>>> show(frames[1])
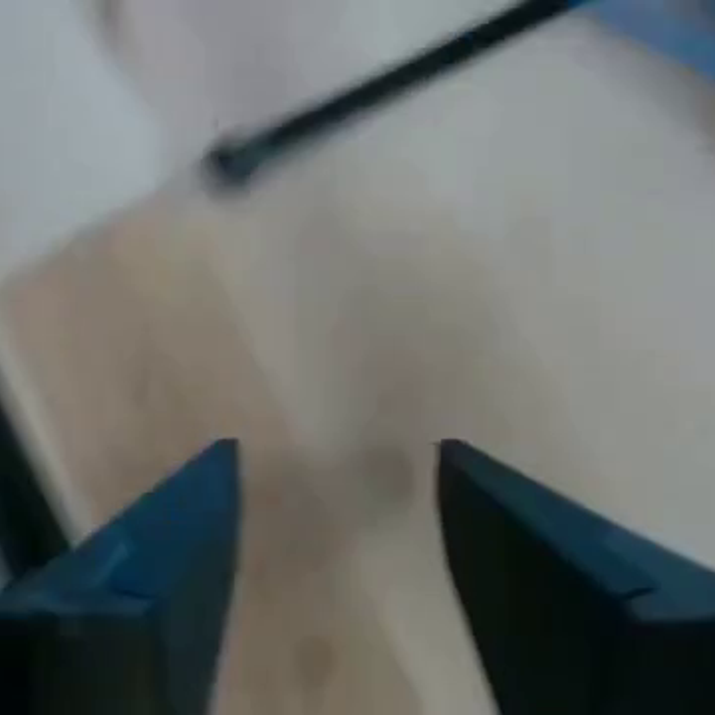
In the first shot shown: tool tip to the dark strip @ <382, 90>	6.5 cm
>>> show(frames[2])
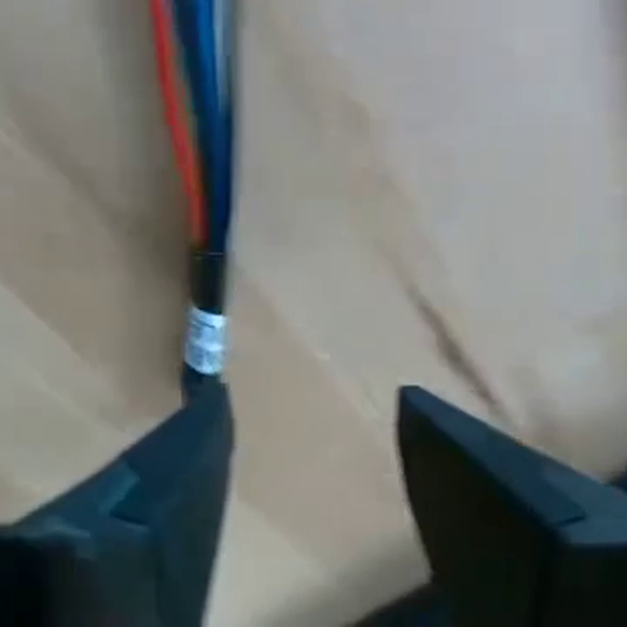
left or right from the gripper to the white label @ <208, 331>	left
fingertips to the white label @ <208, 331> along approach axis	3.8 cm
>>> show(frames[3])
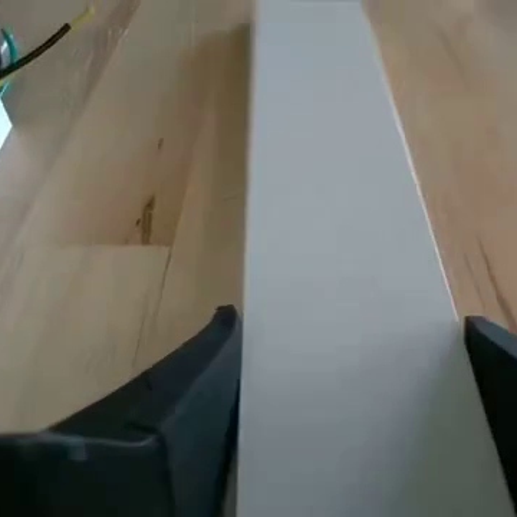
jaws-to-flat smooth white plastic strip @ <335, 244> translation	0.5 cm to the left / 1.8 cm up / 1.5 cm forward
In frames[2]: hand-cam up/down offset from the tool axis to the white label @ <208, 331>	0.1 cm up
